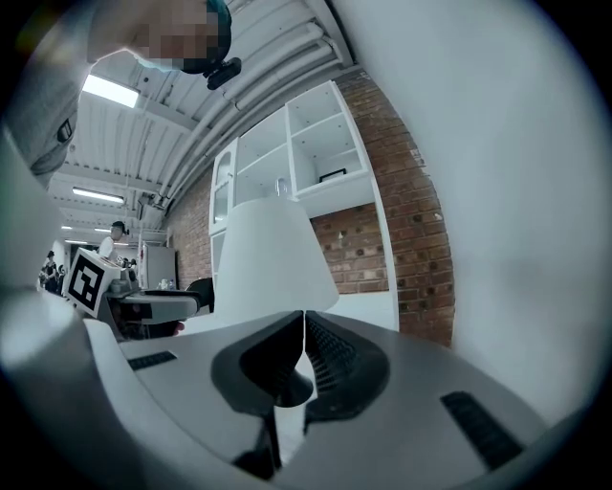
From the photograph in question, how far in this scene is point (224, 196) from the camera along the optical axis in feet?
2.680

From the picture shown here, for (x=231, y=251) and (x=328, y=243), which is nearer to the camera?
(x=231, y=251)

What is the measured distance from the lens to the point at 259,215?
196 millimetres

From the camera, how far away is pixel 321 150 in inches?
26.99

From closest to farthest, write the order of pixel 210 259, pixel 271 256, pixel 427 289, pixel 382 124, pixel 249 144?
pixel 271 256
pixel 427 289
pixel 382 124
pixel 249 144
pixel 210 259

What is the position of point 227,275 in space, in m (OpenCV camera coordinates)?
(-0.108, 0.044, 0.179)

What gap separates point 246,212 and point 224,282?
0.103 m

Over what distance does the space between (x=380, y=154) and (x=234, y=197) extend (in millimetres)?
860

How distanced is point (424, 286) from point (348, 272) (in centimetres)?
38.4

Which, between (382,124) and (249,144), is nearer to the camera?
(382,124)

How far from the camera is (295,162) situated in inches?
22.52

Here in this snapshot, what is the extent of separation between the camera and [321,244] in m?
0.828

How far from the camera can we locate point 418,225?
23.37 inches

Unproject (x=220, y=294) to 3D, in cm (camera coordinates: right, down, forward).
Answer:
(-12.0, 7.1, 17.7)

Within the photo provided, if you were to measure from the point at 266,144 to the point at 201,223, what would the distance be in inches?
53.57

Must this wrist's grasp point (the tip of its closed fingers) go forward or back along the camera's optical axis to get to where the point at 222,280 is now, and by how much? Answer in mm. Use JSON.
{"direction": "forward", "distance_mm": 75}

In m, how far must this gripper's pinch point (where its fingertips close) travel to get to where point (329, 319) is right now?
0.026

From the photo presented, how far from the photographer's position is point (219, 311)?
169 mm

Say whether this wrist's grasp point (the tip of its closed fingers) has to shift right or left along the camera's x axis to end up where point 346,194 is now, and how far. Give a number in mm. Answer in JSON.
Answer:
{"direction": "right", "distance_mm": 166}

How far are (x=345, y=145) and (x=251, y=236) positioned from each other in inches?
29.12

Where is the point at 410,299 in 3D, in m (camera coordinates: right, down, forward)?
(0.499, 0.272, 0.585)

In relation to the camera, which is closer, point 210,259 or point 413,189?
point 413,189

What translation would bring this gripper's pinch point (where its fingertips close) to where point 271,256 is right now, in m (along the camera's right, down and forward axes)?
(-0.038, -0.036, 0.071)

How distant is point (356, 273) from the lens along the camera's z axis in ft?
2.374

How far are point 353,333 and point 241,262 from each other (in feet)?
0.503

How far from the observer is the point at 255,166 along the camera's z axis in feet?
2.417

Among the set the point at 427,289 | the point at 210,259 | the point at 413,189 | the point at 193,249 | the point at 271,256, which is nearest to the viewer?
the point at 271,256
